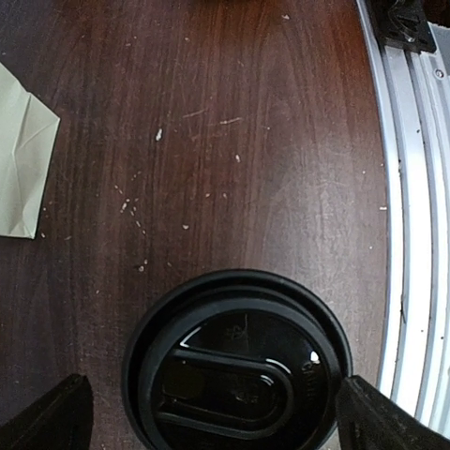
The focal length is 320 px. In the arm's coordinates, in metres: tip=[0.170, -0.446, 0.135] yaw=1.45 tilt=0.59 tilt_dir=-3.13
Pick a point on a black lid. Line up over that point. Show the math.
Black lid: pixel (237, 363)
Spot straight below the gripper: (217, 390)
Error right in the picture ≈ 0.007 m
Error up in the picture ≈ 0.010 m
Picture right, in the arm's axes = (cos(yaw), sin(yaw)) = (cos(1.45), sin(1.45)) = (0.121, 0.993)
Picture up, in the arm's axes = (-sin(yaw), cos(yaw)) = (-0.993, 0.121)
Move = error right · picture right + error up · picture up = 0.007 · (0.121, 0.993) + 0.010 · (-0.993, 0.121) = (-0.009, 0.008) m
New position = tip + move = (0.170, -0.446) + (-0.009, 0.008) = (0.161, -0.438) m
Distance to move = √((-0.009)² + 0.008²) = 0.012 m
Lined up before moving (within 0.02 m)? 0.012 < 0.02, so yes
